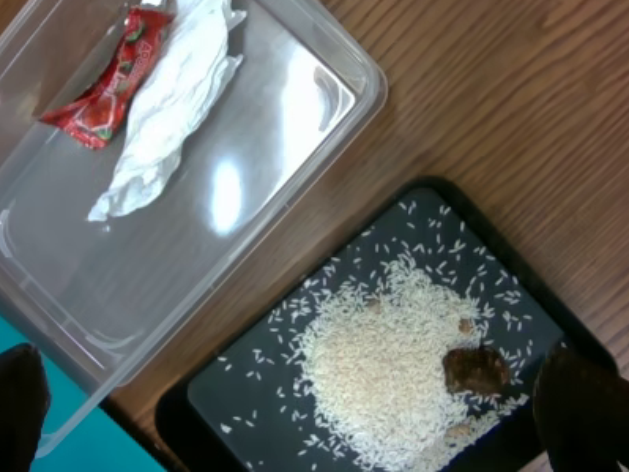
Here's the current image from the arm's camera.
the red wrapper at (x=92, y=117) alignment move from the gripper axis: 0.145 m left and 0.038 m down
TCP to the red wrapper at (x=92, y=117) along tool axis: 0.286 m
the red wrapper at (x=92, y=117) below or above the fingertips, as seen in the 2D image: above
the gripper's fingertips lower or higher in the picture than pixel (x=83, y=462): higher
